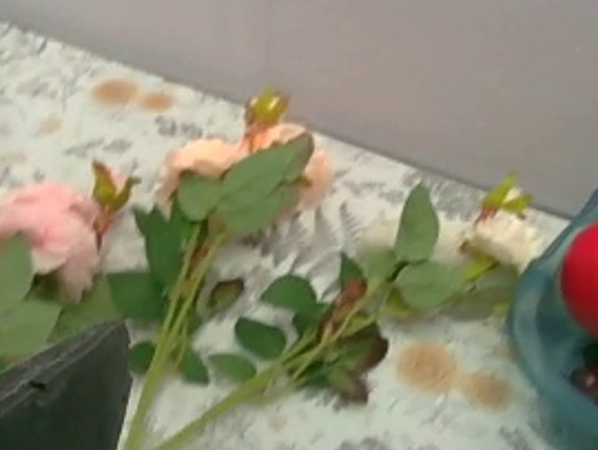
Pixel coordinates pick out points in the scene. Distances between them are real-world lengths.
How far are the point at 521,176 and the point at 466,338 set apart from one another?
0.172 m

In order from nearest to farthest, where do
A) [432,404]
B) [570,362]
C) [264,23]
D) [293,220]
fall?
[570,362] < [432,404] < [293,220] < [264,23]

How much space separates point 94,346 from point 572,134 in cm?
55.7

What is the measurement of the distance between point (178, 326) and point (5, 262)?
11.0 centimetres

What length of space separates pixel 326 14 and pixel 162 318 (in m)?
0.282

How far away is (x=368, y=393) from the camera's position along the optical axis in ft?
1.732

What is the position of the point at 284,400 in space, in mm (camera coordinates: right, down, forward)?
(-8, 107, 535)

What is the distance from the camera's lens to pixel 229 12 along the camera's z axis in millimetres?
738

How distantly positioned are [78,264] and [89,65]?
12.19 inches

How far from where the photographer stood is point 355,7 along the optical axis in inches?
26.35

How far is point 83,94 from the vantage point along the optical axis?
77.2 cm

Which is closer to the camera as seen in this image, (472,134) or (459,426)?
(459,426)

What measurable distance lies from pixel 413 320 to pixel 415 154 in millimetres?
188

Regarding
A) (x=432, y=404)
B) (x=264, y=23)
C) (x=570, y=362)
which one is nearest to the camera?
(x=570, y=362)

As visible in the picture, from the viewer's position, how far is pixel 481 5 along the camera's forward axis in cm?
61.2

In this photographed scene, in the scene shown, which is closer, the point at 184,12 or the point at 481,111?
the point at 481,111

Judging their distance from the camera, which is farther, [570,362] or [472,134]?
[472,134]

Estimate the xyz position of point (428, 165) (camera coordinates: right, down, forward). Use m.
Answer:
(0.109, -0.050, 0.724)

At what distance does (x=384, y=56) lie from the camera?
0.682 m

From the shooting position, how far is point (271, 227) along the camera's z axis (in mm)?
648

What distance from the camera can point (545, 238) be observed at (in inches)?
25.22

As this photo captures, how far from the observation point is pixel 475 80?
2.136 ft

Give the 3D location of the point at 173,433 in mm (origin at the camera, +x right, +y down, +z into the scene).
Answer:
(-73, 123, 520)
